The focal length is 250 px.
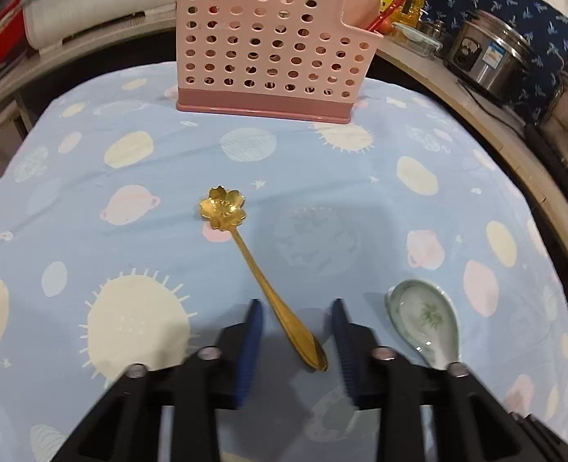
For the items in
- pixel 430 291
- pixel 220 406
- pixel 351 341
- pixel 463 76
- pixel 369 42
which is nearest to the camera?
pixel 220 406

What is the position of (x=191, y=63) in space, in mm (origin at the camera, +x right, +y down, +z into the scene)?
(-85, -152, 182)

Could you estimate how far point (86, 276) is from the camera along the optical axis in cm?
11.6

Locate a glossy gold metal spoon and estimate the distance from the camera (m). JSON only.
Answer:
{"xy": [254, 269], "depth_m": 0.139}

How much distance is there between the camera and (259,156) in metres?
0.191

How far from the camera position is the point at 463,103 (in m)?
0.342

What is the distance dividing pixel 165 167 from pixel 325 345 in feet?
0.528

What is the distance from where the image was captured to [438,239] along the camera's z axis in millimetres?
175

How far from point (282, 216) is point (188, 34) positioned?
18.0cm

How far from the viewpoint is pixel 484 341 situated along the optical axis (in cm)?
12.9

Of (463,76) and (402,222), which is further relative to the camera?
(463,76)

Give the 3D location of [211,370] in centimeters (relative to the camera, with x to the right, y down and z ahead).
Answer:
(-2.3, 4.4, 6.9)

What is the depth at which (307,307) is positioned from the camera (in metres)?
0.131

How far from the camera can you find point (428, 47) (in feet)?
1.587

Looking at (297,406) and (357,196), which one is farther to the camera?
(357,196)

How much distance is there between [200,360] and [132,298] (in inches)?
2.78

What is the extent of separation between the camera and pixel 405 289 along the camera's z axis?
0.142 meters

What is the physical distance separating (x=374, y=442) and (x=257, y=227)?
14.2 centimetres
